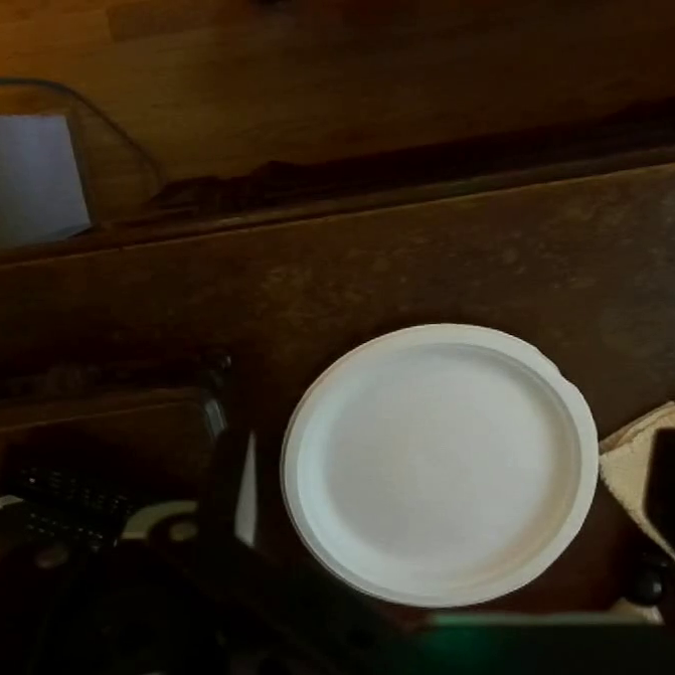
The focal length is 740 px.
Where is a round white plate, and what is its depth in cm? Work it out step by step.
Pixel: (439, 466)
Edges: (283, 465), (597, 465)
Size in the image = 597 - 283 = 314 px
Real size: about 25.5 cm
Depth = focal length * real size / size in the image = 740 * 25.5 / 314 = 60.1 cm
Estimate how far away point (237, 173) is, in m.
1.402
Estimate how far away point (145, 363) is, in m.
0.573
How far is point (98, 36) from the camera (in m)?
1.336
